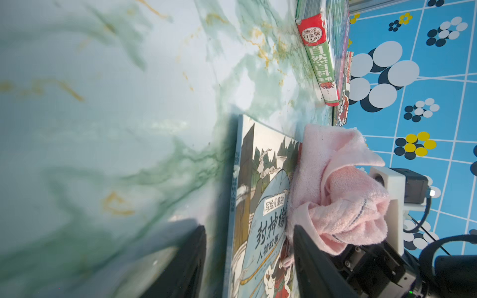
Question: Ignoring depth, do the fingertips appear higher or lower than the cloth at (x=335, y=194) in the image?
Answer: lower

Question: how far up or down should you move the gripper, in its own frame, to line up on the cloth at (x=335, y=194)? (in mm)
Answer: down: 41 millimetres

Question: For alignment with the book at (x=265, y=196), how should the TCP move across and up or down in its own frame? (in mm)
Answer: right: 17 millimetres and down: 21 millimetres

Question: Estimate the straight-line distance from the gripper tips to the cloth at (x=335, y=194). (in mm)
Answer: 127 millimetres

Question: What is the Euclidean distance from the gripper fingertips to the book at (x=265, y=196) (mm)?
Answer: 57 millimetres

